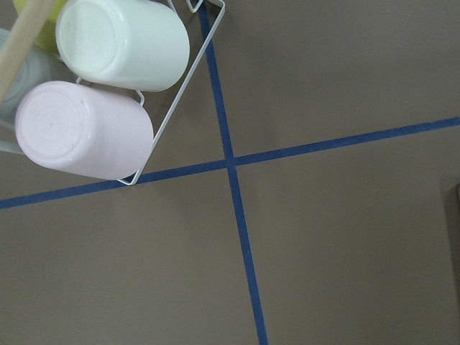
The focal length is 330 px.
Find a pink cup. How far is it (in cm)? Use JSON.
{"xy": [80, 129], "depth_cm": 21.4}
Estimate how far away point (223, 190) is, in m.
0.378
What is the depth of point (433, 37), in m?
0.382
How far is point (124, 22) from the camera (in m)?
0.216
